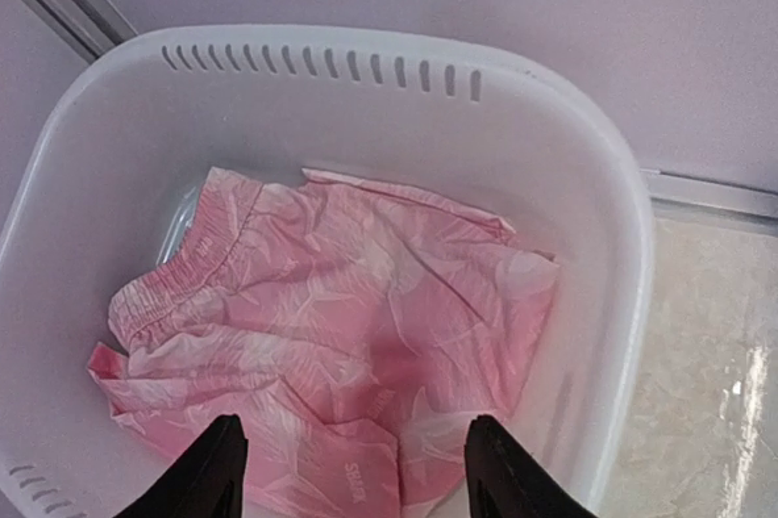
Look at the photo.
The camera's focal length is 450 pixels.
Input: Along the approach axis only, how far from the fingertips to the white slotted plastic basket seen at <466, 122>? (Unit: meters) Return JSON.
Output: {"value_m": 0.142}
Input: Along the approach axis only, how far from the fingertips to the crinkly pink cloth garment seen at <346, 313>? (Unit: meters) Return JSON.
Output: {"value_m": 0.165}
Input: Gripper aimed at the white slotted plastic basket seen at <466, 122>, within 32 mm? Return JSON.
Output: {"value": false}
